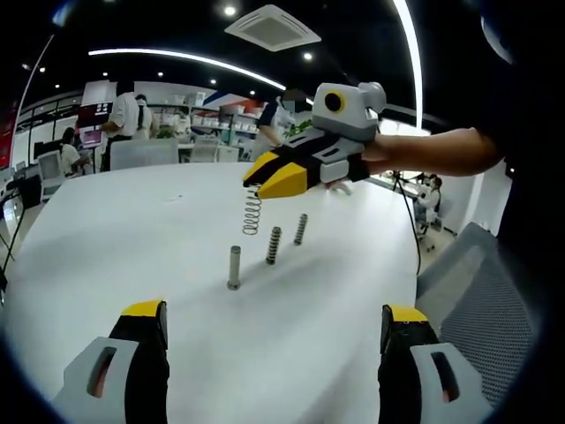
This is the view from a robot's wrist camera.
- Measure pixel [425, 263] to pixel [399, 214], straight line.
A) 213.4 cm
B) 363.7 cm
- A)
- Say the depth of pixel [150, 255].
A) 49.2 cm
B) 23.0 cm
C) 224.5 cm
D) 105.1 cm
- B)
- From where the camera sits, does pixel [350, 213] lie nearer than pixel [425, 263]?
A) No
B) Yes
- B)
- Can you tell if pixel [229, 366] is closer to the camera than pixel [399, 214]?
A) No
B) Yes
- B)
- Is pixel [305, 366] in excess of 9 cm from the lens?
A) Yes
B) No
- A)
